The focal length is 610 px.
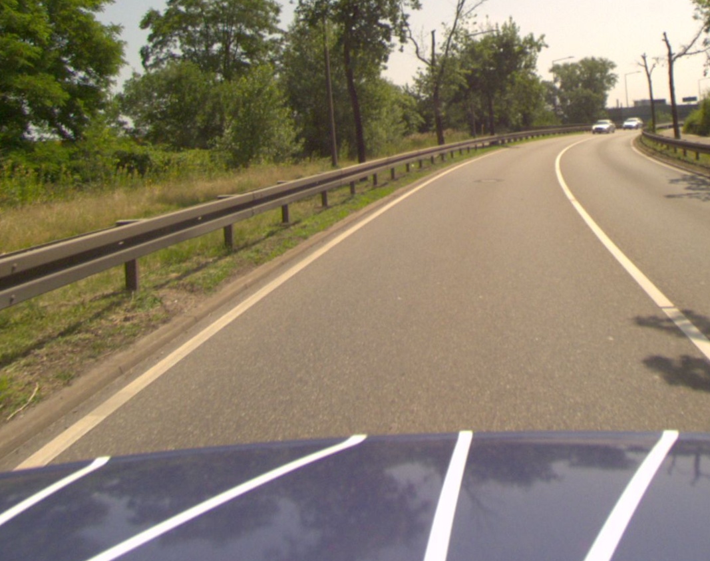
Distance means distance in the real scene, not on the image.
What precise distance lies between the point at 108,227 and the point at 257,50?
30.1 meters

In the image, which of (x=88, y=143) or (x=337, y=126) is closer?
(x=88, y=143)

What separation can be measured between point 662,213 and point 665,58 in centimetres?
1806

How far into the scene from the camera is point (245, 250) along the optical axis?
8.55 m

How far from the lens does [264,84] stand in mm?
25647

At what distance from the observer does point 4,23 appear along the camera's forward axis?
1906 cm

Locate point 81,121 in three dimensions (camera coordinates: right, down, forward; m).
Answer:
(-9.03, -5.43, 21.67)

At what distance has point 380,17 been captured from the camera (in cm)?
1565

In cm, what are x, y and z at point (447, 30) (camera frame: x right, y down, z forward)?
(413, -1121, 2580)

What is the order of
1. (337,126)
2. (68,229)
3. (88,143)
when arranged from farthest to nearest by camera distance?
(337,126)
(88,143)
(68,229)

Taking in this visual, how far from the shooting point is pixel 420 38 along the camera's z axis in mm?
26186

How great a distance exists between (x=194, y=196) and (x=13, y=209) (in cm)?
430

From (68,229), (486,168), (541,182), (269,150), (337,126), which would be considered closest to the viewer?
(68,229)

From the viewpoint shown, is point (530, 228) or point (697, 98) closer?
point (530, 228)

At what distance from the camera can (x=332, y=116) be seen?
28588 mm

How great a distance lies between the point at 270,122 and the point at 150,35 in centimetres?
1858

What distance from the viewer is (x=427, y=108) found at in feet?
191

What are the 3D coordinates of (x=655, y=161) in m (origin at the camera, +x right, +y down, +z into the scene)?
(11.13, -4.14, 20.74)

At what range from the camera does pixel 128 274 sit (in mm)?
5493

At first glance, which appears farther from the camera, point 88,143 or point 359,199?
point 88,143

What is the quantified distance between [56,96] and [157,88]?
1146 centimetres

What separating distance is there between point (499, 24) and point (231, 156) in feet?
63.7

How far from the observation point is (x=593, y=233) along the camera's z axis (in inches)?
341
